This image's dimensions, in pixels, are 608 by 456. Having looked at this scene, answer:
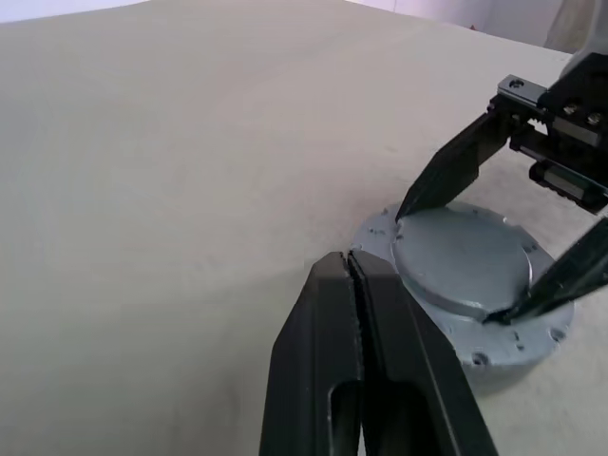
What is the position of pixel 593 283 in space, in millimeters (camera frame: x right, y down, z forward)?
(100, 18, 130)

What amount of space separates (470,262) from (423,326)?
101 mm

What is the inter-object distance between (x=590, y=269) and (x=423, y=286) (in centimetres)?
5.6

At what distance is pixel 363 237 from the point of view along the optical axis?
0.566 ft

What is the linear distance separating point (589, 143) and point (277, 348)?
0.15m

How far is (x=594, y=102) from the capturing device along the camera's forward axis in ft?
0.46

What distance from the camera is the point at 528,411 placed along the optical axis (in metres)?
0.15

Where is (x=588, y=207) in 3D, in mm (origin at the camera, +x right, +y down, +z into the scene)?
(125, -11, 165)

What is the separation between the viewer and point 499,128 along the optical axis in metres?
0.18

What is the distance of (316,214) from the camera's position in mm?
229

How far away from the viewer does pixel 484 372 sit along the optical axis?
0.14 metres

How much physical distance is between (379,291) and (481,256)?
0.10 m

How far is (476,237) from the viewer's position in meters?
0.17

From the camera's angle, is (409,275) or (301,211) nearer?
(409,275)

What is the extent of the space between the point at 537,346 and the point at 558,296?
0.065ft

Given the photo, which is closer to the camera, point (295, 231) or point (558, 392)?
point (558, 392)

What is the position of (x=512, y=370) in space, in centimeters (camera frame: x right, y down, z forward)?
(7.4, 5.0, 13.5)

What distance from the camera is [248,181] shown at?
0.817 ft

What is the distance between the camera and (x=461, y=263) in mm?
155

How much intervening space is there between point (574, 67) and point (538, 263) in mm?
81

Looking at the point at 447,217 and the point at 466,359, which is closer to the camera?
the point at 466,359
